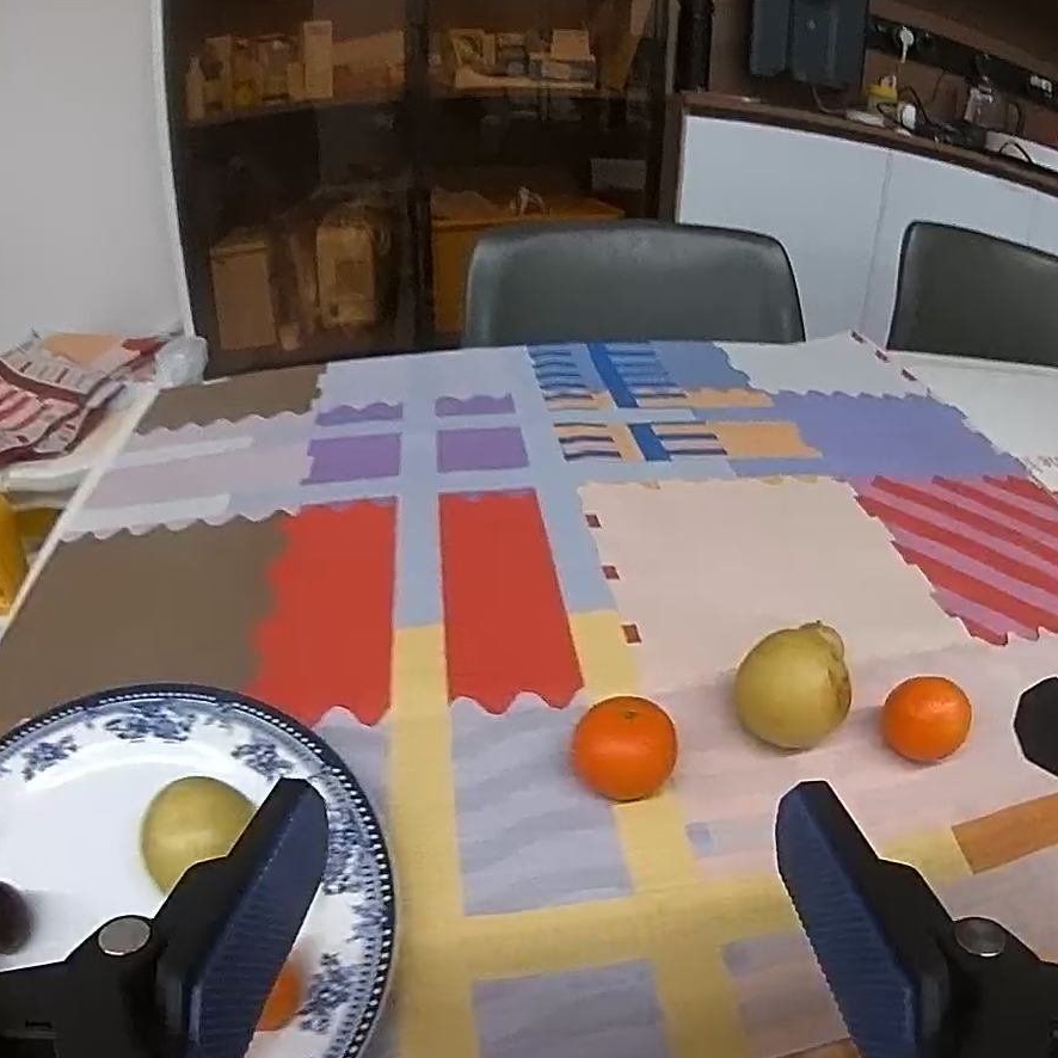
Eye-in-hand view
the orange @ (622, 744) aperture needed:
39mm
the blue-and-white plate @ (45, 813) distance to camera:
248mm
